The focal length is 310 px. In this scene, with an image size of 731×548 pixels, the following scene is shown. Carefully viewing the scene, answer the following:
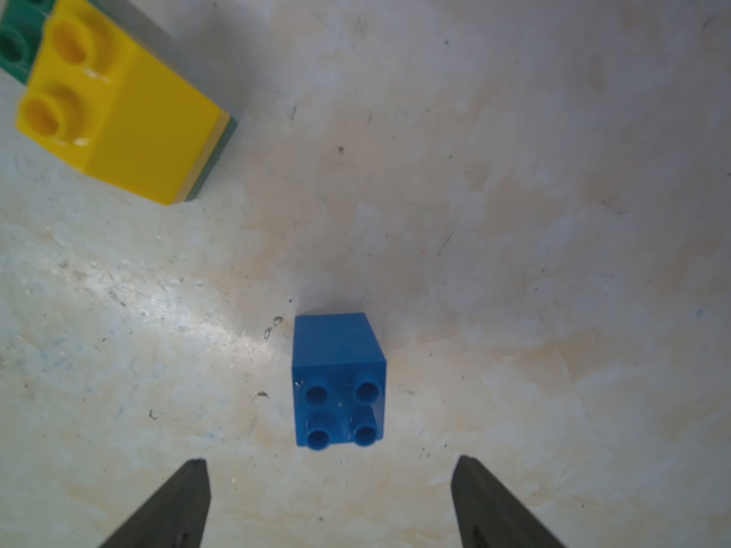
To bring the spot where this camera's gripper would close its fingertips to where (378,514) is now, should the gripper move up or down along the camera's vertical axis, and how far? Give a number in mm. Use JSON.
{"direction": "down", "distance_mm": 77}

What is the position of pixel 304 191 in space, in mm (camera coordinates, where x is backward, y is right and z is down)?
(-115, -24, -29)

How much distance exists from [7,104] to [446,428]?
216 mm

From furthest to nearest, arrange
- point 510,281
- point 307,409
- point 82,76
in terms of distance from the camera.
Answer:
point 510,281
point 307,409
point 82,76

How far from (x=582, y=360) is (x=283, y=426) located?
15.4 cm

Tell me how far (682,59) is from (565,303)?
93 mm

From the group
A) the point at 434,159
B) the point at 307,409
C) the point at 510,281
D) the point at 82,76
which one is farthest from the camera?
the point at 510,281

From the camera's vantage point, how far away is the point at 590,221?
143mm

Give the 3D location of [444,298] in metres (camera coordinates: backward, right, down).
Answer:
(-0.141, 0.034, 0.011)

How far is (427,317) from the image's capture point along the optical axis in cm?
14.2

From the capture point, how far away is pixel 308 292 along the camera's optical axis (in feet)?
0.419

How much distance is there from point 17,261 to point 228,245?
3.07 inches

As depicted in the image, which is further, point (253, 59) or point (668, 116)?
point (668, 116)

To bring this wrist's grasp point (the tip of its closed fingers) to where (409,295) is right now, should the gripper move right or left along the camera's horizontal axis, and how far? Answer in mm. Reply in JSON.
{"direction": "right", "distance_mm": 28}

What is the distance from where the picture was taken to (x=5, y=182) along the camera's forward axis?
0.310ft

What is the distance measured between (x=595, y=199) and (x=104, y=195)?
192mm

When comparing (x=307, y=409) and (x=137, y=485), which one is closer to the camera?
(x=307, y=409)

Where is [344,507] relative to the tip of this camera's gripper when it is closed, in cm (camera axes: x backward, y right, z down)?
(-7.7, -0.3, 6.9)

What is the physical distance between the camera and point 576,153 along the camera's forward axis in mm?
132

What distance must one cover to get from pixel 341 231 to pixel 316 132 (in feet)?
0.114

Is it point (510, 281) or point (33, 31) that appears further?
point (510, 281)

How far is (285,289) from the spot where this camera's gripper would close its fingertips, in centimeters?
6.3

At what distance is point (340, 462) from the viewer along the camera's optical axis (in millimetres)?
159

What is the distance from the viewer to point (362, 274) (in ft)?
0.426

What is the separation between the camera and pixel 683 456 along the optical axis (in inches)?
8.11

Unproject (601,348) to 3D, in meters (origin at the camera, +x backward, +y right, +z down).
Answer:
(-0.167, 0.117, 0.035)

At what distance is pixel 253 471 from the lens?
0.150 m
